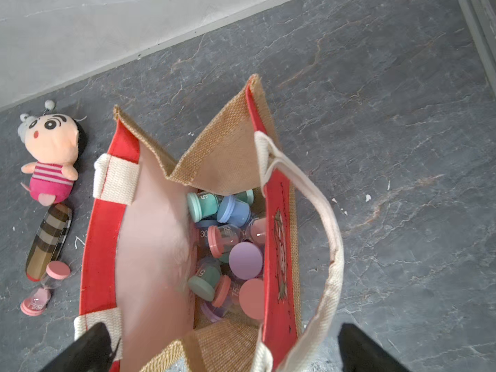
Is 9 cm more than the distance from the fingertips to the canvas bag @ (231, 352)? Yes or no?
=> No
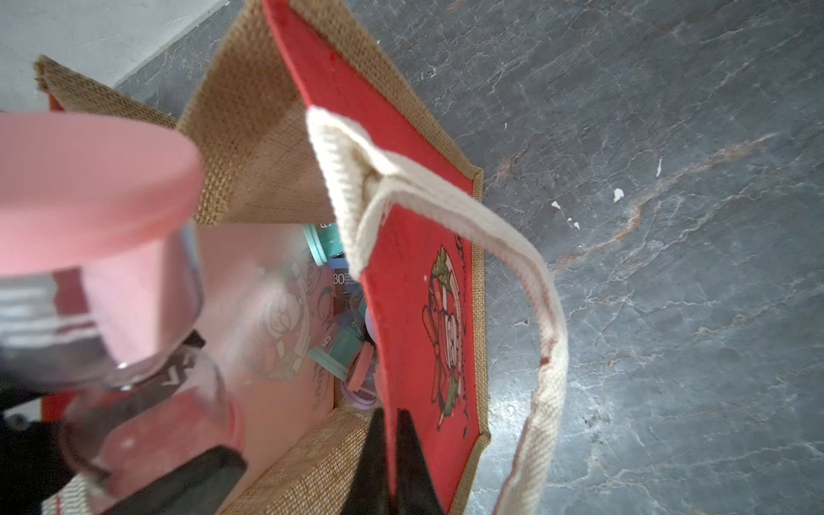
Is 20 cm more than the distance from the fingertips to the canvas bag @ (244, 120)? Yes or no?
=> Yes
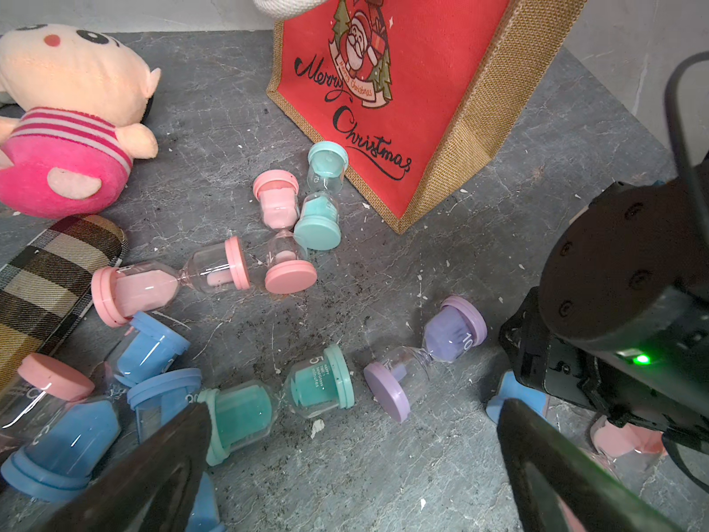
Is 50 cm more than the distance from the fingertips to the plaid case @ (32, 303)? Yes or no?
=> Yes
